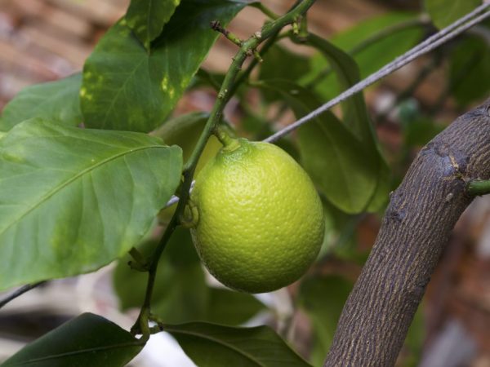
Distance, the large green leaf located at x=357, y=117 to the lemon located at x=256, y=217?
5.4 inches.
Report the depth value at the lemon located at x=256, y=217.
18.6 inches.
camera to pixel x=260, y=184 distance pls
18.8 inches.
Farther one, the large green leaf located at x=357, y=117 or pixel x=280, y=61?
Pixel x=280, y=61.
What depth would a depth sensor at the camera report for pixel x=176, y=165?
17.7 inches.
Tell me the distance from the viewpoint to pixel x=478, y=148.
18.3 inches.
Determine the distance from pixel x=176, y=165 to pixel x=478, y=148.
4.9 inches.
